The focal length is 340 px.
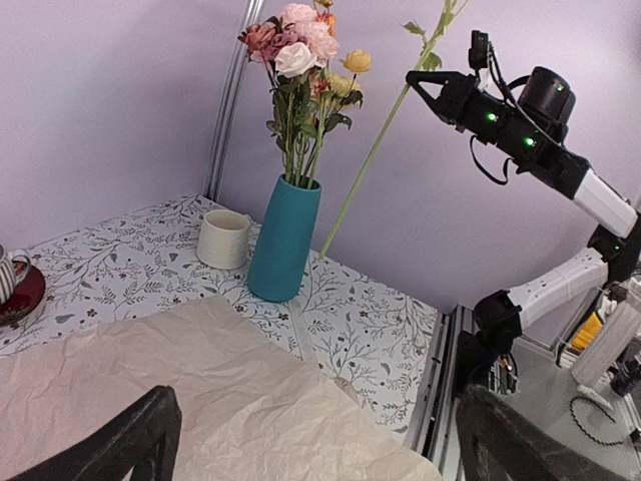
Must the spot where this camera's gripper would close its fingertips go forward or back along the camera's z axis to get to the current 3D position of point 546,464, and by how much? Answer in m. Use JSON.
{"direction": "back", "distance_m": 0.045}

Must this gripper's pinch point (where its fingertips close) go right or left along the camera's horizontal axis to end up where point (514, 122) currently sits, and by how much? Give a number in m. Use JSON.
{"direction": "right", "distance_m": 0.244}

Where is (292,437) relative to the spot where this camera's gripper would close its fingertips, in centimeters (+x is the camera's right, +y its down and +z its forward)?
(-2.8, 18.1, 25.4)

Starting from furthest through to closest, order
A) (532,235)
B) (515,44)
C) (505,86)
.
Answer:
1. (532,235)
2. (515,44)
3. (505,86)

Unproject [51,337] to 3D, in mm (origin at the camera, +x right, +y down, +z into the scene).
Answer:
(-366, 140, 358)

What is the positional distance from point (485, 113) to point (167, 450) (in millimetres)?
446

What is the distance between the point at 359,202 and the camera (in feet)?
2.614

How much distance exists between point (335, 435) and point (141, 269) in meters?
0.429

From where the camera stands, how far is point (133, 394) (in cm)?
34.0

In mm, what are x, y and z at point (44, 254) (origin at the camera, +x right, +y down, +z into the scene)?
(-500, 33, 489)

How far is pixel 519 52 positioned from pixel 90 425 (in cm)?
92.7

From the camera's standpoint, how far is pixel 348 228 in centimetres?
82.9

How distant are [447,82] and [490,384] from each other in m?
0.501

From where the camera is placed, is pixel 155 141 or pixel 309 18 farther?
pixel 155 141

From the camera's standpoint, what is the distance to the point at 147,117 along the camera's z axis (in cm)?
64.6

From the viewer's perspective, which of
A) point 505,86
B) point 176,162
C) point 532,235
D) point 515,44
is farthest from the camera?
point 176,162

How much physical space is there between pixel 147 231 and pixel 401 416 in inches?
23.53

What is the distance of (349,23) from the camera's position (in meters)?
0.669

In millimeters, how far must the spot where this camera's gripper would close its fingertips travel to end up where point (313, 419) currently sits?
327

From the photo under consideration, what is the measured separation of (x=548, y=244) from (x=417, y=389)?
44.6 centimetres

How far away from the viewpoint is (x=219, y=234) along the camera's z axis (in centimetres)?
60.3

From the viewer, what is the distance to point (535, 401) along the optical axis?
50.3 cm

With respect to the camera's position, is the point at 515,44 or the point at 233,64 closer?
the point at 515,44

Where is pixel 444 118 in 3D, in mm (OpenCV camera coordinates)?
(165, -152, 406)

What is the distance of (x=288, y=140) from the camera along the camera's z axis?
48.3 cm

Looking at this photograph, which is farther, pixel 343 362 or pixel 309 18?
pixel 343 362

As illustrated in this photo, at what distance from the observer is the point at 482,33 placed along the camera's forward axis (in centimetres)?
36.7
